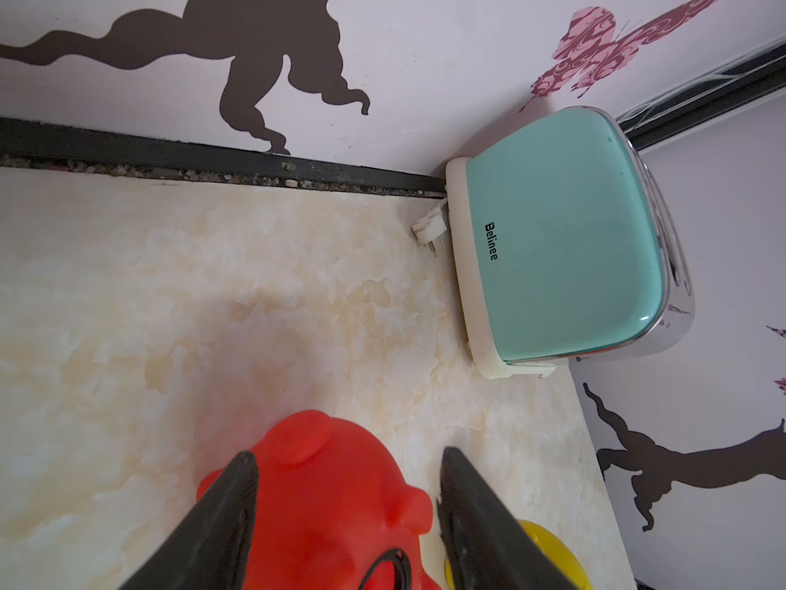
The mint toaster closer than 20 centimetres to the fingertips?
no

